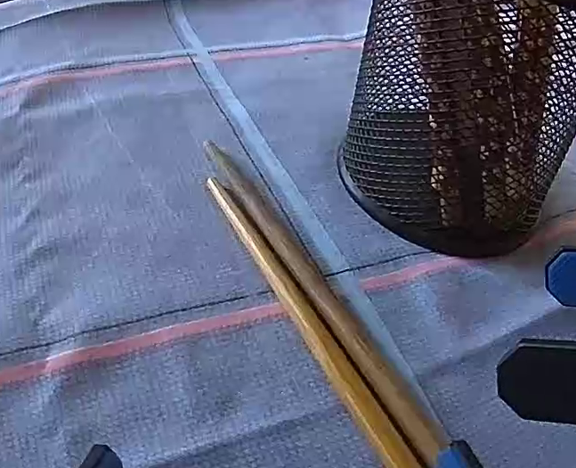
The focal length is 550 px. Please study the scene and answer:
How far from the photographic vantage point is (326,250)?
6.67 inches

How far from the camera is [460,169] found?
0.157 meters

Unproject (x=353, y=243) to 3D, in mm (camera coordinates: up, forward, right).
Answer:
(-3, 173, 21)

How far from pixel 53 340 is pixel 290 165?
103mm

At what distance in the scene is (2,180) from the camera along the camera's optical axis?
0.177 m

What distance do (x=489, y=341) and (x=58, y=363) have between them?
120 mm

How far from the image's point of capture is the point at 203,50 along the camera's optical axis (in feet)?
0.836

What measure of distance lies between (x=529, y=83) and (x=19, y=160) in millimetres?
171

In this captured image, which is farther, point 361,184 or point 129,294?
point 361,184

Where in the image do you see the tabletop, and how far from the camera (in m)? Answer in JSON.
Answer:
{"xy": [6, 269], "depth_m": 0.149}

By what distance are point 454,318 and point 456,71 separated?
0.071 metres

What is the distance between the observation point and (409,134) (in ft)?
0.525

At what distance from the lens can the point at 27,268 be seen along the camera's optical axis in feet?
0.494

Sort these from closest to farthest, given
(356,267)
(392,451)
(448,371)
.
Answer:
(392,451) → (448,371) → (356,267)

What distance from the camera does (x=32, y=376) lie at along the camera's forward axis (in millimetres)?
127

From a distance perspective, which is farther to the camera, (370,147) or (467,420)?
(370,147)

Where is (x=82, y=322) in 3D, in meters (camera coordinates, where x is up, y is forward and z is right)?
(-0.023, 0.140, -0.056)

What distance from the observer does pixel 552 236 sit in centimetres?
18.7
